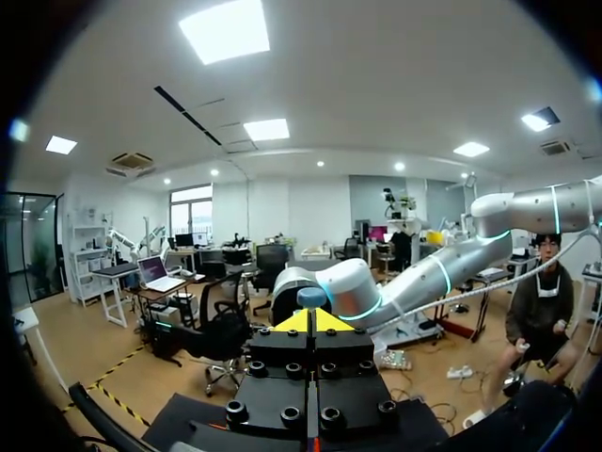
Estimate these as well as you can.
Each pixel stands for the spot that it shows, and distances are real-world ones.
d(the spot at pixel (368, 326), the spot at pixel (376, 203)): 5.100 m
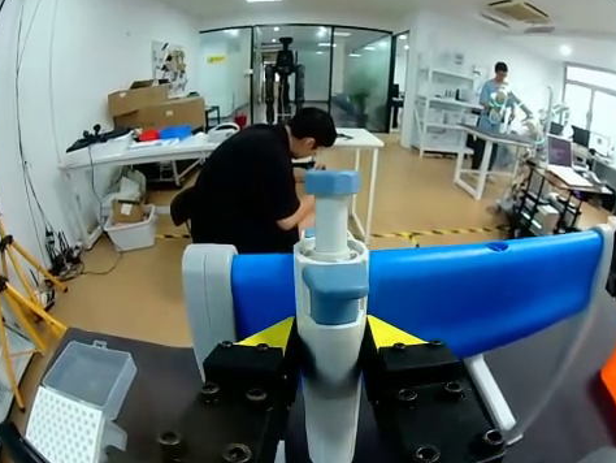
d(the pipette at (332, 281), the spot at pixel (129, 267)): 2.066 m
